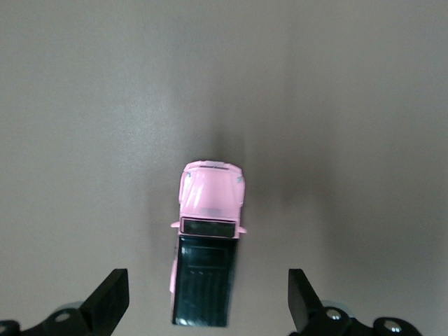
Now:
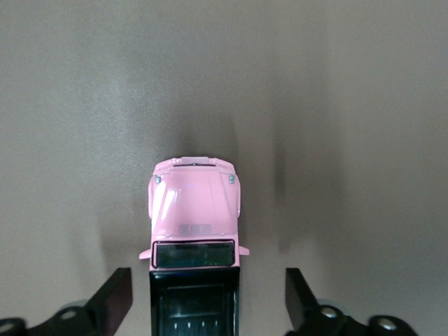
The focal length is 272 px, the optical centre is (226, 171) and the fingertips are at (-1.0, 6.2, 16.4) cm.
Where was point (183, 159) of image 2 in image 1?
[206, 162]
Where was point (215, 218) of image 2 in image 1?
[224, 206]
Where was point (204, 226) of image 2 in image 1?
[216, 210]
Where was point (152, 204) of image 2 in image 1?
[182, 191]
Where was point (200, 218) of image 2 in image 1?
[214, 204]
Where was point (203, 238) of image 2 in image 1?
[215, 218]
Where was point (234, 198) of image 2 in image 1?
[239, 194]
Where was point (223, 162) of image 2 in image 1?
[234, 166]
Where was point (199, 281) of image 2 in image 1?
[210, 244]
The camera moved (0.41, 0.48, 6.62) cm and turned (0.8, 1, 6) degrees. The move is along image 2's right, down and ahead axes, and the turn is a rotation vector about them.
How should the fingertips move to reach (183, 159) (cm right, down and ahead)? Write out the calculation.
In image 1: (206, 162)
Lens distortion: small
Without the rotation = (206, 162) rotated by (-0.8, -1, -6) degrees = (201, 168)
Disparity in x = 201 - 183 = 18 px
Pixels from centre = 201 - 226 = -25 px
Depth = (focal length × move right - pixels from centre × move ahead) / disparity = (272 × 0.41 - (-25) × 6.62) / 18 = (111.52 - (-165.5)) / 18 = 277.02 / 18 = 15.4 cm
Right of the camera = (x - centre x) × depth / focal length = (183 - 226) × 15.4 / 272 = -2.4 cm
Down from the camera = (y - centre y) × depth / focal length = (159 - 171) × 15.4 / 272 = -0.7 cm
Offset = (right, down, depth) - fingertips = (-2.4, -0.7, 15.4) - (-1.0, 6.2, 16.4) = (-1.4, -6.9, -1.0) cm
Between the fingers? no
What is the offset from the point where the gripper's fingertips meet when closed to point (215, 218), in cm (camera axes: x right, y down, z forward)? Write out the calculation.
In image 1: (224, 206)
Lens distortion: small
Without the rotation = (224, 206) rotated by (-0.8, -1, -6) degrees = (223, 210)
Disparity in x = 223 - 215 = 8 px, too small to triangulate
Depth ≈ 14.9 cm
Right of the camera = (x - centre x) × depth / focal length = (215 - 226) × 14.9 / 272 = -0.6 cm
Down from the camera = (y - centre y) × depth / focal length = (218 - 171) × 14.9 / 272 = 2.6 cm
Offset = (right, down, depth) - fingertips = (-0.6, 2.6, 14.9) - (-1.0, 6.2, 16.4) = (0.4, -3.6, -1.5) cm
Between the fingers? no
